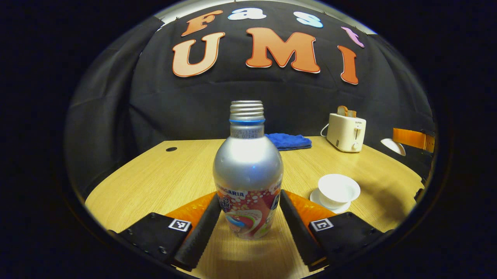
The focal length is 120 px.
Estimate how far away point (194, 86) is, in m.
0.543
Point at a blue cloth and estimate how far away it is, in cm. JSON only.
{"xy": [289, 141], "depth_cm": 55.8}
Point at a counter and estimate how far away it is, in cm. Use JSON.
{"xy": [163, 178], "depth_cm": 30.7}
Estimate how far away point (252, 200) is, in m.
0.096
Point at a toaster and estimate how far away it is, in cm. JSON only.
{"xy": [345, 131], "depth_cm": 44.7}
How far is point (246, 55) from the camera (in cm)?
47.7
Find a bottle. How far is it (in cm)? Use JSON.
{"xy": [247, 174], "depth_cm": 9.0}
